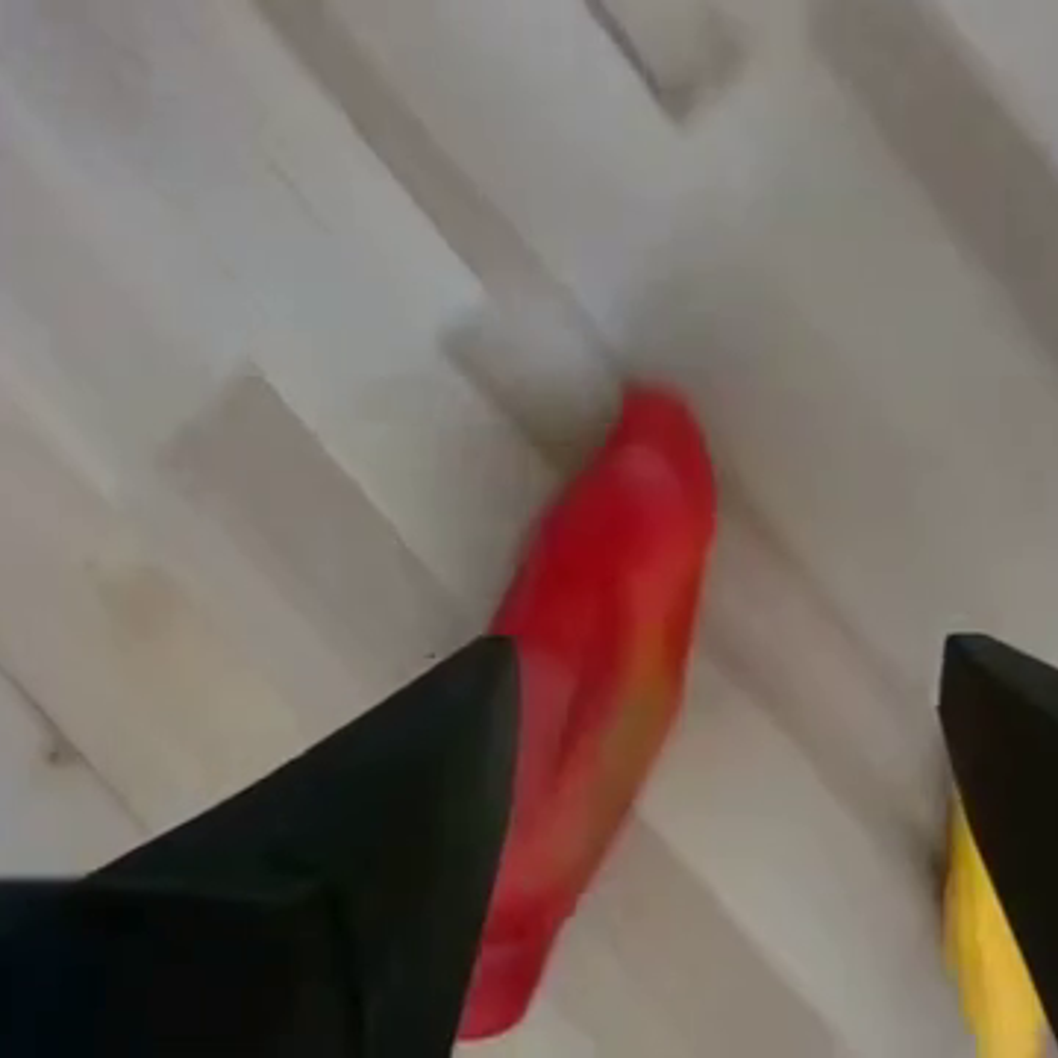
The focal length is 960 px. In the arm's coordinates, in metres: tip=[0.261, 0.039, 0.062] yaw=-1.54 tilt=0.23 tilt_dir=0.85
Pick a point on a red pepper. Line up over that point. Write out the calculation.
Red pepper: pixel (595, 615)
Spot straight below the gripper: (787, 543)
Offset right in the picture ≈ -0.028 m
Offset up in the picture ≈ -0.005 m
Picture right, in the arm's axes = (cos(yaw), sin(yaw)) = (cos(-1.54), sin(-1.54)) = (0.031, -1.000)
Picture up, in the arm's axes = (-sin(yaw), cos(yaw)) = (1.000, 0.031)
Move = offset right × picture right + offset up × picture up = -0.028 × (0.031, -1.000) + (-0.005) × (1.000, 0.031) = (-0.006, 0.028) m
Goal = tip + move = (0.261, 0.039) + (-0.006, 0.028) = (0.255, 0.067) m
Length of the move = √((-0.006)² + 0.028²) = 0.029 m
Lined up already (within 0.02 m)? 0.029 ≥ 0.02, so no
